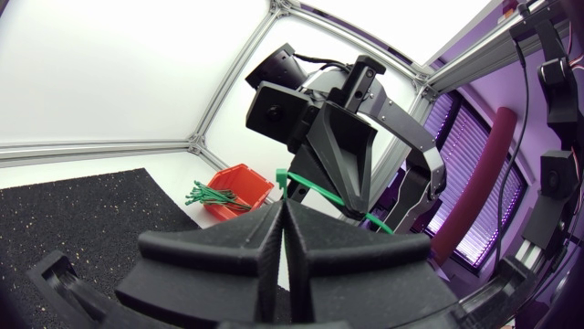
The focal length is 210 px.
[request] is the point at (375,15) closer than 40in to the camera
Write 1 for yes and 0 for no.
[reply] 1
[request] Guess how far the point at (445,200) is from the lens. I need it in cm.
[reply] 207.7cm
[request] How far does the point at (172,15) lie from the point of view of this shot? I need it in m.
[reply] 0.427m
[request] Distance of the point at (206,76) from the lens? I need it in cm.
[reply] 74.4cm
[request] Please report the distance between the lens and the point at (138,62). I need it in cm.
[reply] 43.3cm
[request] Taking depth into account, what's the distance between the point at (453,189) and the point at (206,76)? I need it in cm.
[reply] 299.8cm
